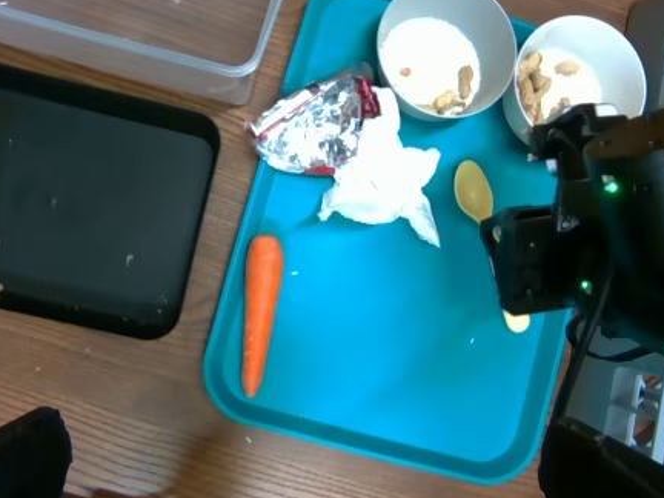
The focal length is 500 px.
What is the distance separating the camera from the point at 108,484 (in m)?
0.403

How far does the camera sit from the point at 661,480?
6.9 cm

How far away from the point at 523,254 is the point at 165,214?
0.285 meters

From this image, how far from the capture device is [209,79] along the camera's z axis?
1.203 ft

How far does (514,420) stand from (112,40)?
45.0cm

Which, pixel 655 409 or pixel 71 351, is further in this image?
pixel 71 351

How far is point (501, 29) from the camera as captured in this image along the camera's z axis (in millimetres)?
436

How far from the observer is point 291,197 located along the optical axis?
1.441 feet

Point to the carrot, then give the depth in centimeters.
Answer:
(260, 309), 40.9 centimeters

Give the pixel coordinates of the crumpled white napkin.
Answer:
(385, 182)

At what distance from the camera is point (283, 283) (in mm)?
433

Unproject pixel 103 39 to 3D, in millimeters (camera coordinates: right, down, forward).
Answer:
(-158, -145, 339)

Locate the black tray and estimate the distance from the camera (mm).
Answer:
[28, 189], 408 mm

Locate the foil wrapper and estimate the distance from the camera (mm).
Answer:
(317,120), 414 mm

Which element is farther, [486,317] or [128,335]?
[486,317]

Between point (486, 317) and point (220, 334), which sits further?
point (486, 317)

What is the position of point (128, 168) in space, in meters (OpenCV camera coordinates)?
(-0.175, -0.069, 0.421)

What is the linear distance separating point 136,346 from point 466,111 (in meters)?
0.350

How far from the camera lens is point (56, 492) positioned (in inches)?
3.49

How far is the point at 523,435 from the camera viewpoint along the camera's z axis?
0.449 m

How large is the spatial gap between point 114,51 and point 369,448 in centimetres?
37.3
